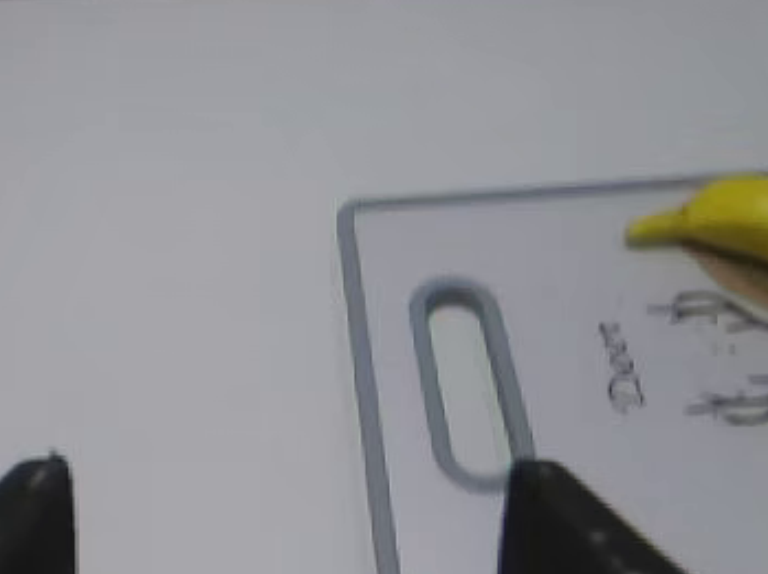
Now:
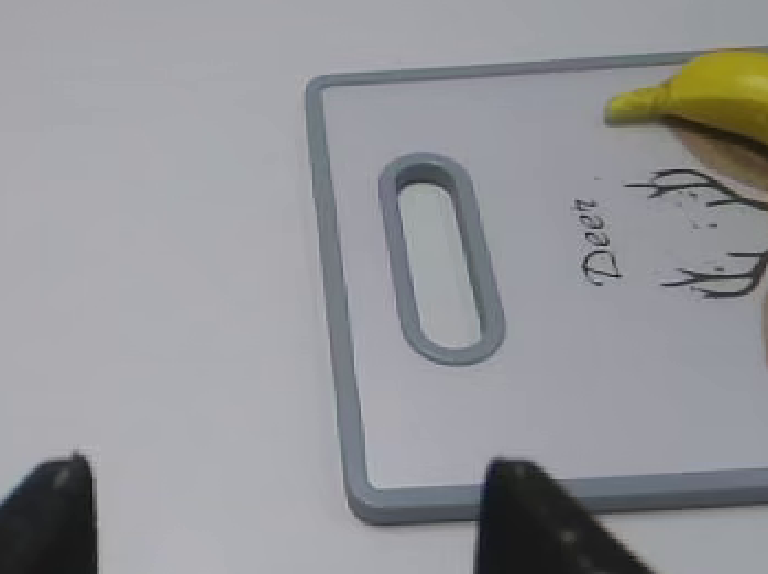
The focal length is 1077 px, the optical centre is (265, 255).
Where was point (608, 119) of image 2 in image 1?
[628, 243]
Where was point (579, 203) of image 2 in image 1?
[603, 327]
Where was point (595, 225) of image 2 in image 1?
[619, 349]
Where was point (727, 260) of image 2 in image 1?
[748, 385]
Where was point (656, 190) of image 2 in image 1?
[677, 314]
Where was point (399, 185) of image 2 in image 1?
[429, 309]
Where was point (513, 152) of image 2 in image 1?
[538, 276]
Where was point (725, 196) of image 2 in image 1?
[743, 321]
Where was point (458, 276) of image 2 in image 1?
[487, 399]
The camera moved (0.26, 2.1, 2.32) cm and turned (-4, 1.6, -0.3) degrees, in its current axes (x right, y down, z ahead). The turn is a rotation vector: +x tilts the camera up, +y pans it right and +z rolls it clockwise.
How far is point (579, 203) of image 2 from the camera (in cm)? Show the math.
In image 1: (603, 327)
Lens distortion: small
Corrected for the turn = (603, 327) rotated by (4, -1.6, 0.3) degrees = (569, 253)
Disparity in y = 253 - 203 = 50 px
Pixels from centre = 253 - 255 = -2 px
Depth = (focal length × move down - pixels from centre × move ahead) / disparity = (1077 × 2.1 - (-2) × 2.32) / 50 = (2261.7 - (-4.64)) / 50 = 2266.34 / 50 = 45.3 cm
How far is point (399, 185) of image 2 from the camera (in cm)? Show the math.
In image 1: (429, 309)
Lens distortion: small
Corrected for the turn = (429, 309) rotated by (4, -1.6, 0.3) degrees = (398, 234)
Disparity in y = 234 - 185 = 49 px
Pixels from centre = 234 - 255 = -21 px
Depth = (focal length × move down - pixels from centre × move ahead) / disparity = (1077 × 2.1 - (-21) × 2.32) / 49 = (2261.7 - (-48.72)) / 49 = 2310.42 / 49 = 47.2 cm
